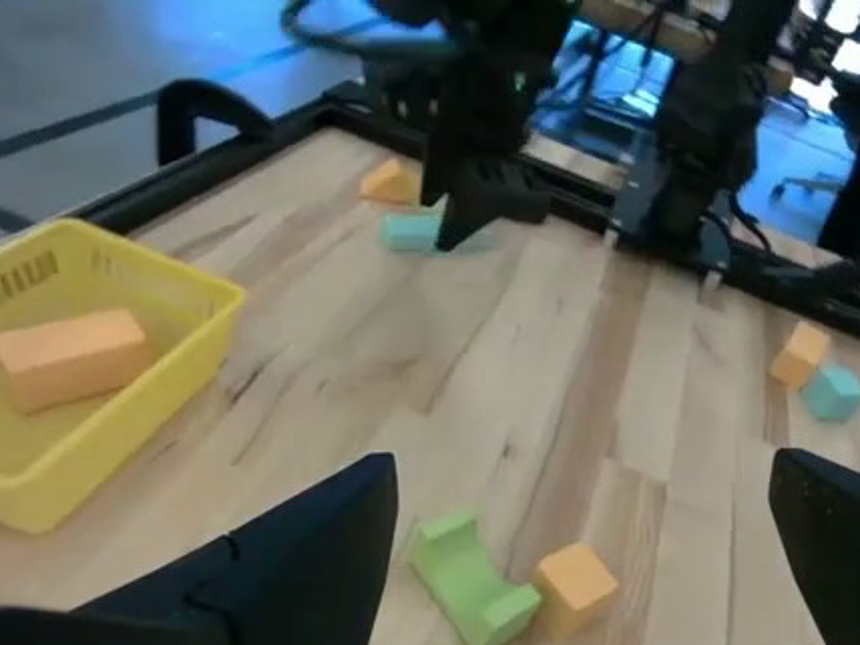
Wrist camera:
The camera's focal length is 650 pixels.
Would the gripper have to move left or right to meet the green block?
Left
I need the approach-axis distance from the fingertips to the orange cube. Roughly is fine.
16 cm
How much up-down offset separates the orange cube from the TCP's approach line in the tool frame? Roughly is fine.
14 cm down
How far away along the pointing direction is the green block from the gripper fingertips? Roughly is fine.
16 cm
